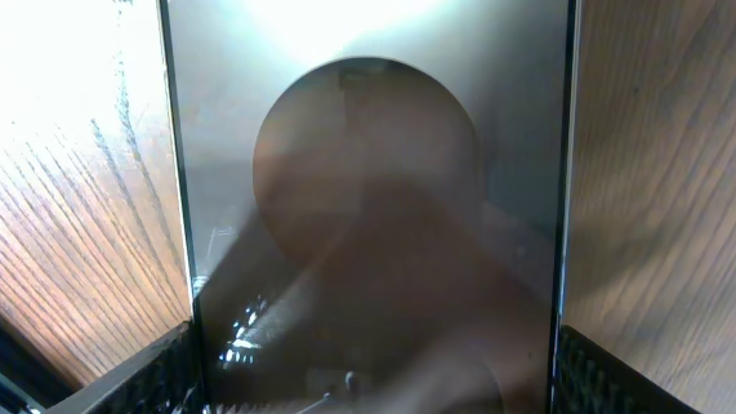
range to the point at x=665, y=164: 0.221 meters.
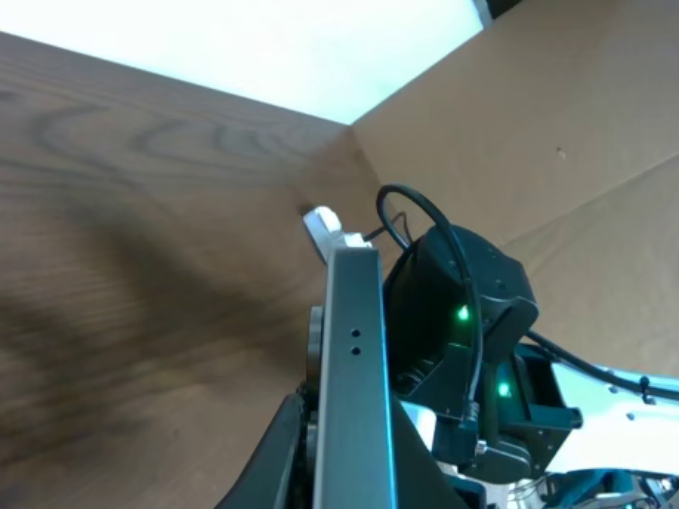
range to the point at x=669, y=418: 0.275 meters.
